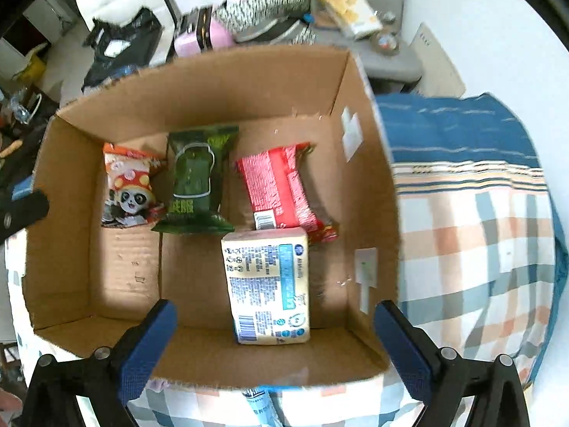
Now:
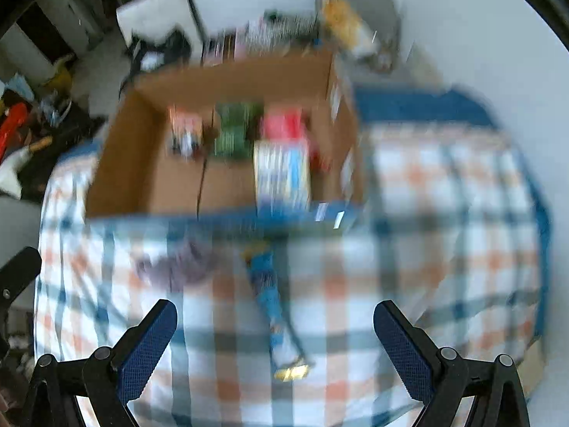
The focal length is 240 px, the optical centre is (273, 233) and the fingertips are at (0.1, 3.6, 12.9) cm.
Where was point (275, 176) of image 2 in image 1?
[258, 288]
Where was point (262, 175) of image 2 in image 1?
[238, 287]
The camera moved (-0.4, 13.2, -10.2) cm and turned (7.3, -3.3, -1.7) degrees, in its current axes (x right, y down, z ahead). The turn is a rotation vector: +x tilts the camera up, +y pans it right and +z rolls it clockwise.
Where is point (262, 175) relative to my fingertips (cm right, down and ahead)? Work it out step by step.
Match in image 1: (238, 287)
Lens distortion: small
Without the rotation = (238, 287) rotated by (-7.3, 3.3, 1.7) degrees = (249, 319)
Disparity in y = 319 − 175 = 144 px
Pixels from centre = 319 − 233 = 86 px
Depth = (focal length × move down − pixels from centre × move ahead) / disparity = (240 × 13.2 − 86 × (-10.2)) / 144 = (3168 − (-877.2)) / 144 = 4045.2 / 144 = 28.1 cm
Right of the camera = (x − centre x) × depth / focal length = (262 − 273) × 28.1 / 240 = -1.3 cm
Down from the camera = (y − centre y) × depth / focal length = (175 − 233) × 28.1 / 240 = -6.8 cm
From the fingertips = (right, down, depth) − fingertips = (-1.3, -6.8, 28.1) − (0.1, 3.6, 12.9) = (-1.4, -10.4, 15.2) cm
Is that point where the fingertips would close? no
